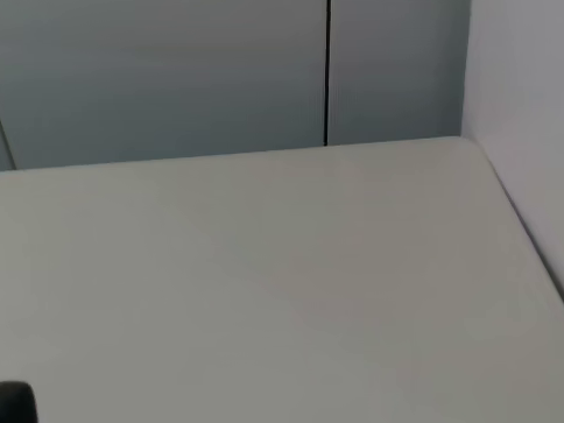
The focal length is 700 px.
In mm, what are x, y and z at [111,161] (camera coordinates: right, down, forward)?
(-208, -61, 859)

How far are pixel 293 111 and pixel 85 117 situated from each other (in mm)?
242

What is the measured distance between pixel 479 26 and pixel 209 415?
1.609 feet

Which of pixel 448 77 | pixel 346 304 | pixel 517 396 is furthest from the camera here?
pixel 448 77

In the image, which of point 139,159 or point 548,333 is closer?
point 548,333

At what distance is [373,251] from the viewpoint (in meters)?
0.652

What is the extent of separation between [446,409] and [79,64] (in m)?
0.534

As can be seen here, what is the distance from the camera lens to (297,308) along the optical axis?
602 mm

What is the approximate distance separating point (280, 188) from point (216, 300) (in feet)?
0.540

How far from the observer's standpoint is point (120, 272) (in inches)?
25.32

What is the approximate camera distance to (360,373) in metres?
0.548

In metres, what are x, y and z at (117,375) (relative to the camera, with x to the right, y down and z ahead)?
(-0.130, 0.130, 0.555)

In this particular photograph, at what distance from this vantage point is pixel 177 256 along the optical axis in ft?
2.151

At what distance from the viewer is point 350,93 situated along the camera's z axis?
828 millimetres

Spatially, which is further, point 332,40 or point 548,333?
point 332,40

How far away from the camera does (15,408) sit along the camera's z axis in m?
0.108

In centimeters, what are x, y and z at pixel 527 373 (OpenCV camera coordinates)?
(18.9, 12.5, 54.4)

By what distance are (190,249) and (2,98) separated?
31.3cm

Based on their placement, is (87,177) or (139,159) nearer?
(87,177)

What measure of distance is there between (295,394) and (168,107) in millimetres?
413

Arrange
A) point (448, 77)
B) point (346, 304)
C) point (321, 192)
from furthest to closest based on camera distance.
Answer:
point (448, 77) > point (321, 192) > point (346, 304)

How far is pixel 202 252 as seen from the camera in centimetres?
65.9

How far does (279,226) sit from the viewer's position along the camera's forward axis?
0.683 m
